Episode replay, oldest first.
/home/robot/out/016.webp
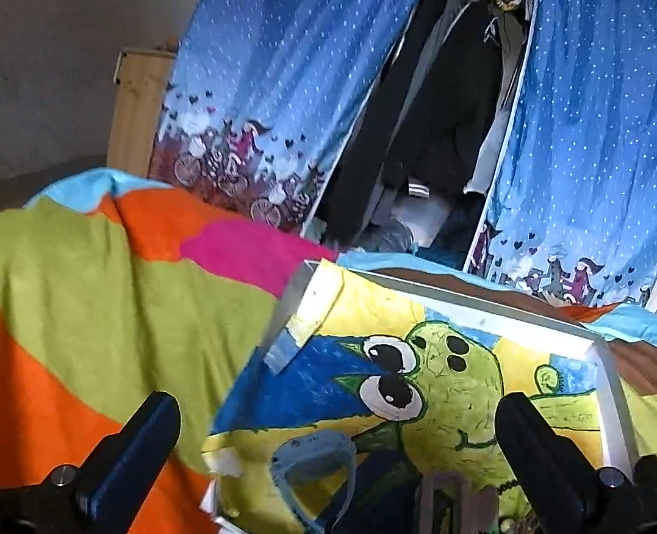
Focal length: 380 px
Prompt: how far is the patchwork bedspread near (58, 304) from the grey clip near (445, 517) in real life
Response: 35.9 cm

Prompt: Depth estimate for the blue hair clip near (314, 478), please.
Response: 22.6 cm

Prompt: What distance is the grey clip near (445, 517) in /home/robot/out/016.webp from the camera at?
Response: 19.2 cm

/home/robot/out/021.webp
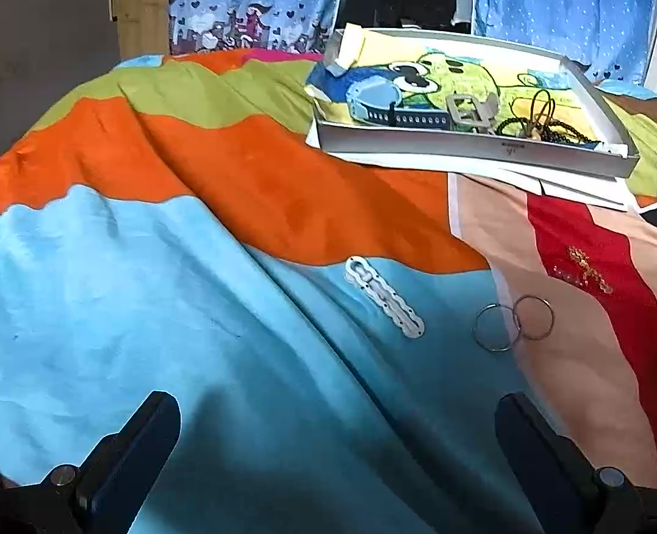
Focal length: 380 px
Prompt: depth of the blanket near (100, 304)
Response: 16.3 cm

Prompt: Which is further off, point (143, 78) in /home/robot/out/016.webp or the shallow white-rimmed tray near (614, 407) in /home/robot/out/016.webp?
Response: point (143, 78) in /home/robot/out/016.webp

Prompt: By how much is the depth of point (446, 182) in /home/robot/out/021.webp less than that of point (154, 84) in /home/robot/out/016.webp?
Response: 85.1 cm

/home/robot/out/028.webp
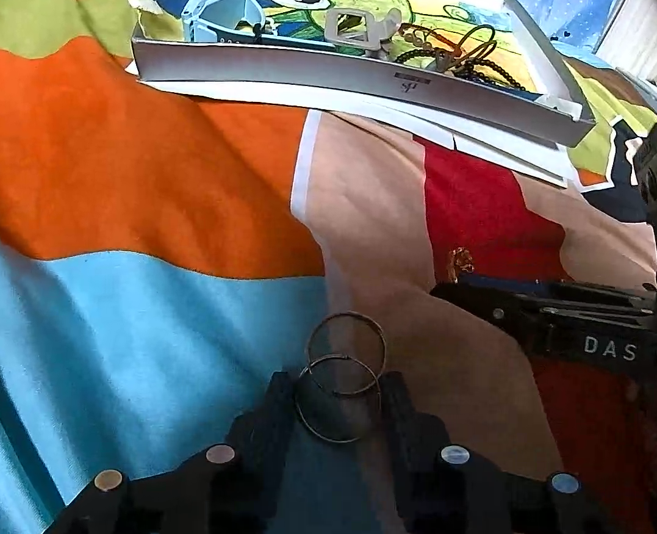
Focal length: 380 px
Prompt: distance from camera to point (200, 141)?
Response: 17.7 cm

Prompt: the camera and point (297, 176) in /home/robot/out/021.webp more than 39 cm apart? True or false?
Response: false

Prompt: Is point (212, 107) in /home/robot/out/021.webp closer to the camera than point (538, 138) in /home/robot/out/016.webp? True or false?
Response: true

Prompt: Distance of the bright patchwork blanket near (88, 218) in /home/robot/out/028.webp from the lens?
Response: 12.8 cm

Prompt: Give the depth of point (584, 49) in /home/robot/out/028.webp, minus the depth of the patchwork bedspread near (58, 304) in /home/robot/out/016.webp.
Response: 54.3 cm

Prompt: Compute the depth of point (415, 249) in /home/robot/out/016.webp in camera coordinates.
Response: 139.3 cm

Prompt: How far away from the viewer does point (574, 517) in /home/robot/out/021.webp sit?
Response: 5.2 cm

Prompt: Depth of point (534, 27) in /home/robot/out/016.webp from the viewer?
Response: 72.8 cm

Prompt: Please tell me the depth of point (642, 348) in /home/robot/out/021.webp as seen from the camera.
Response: 18.6 cm

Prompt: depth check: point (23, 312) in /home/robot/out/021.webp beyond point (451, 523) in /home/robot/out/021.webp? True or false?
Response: true

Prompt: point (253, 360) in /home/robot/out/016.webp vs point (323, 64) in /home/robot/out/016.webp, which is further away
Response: point (323, 64) in /home/robot/out/016.webp

